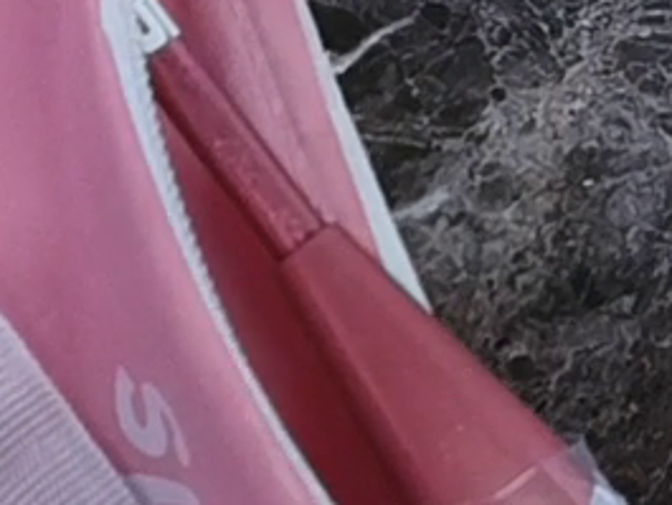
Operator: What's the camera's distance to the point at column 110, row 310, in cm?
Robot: 13.5 cm.
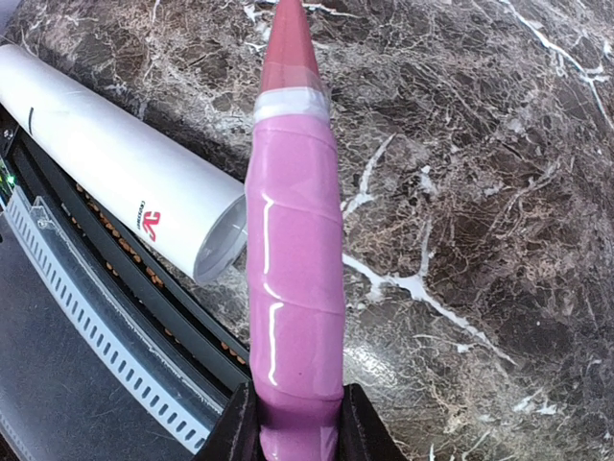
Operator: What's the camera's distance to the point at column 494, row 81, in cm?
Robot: 18.7 cm.
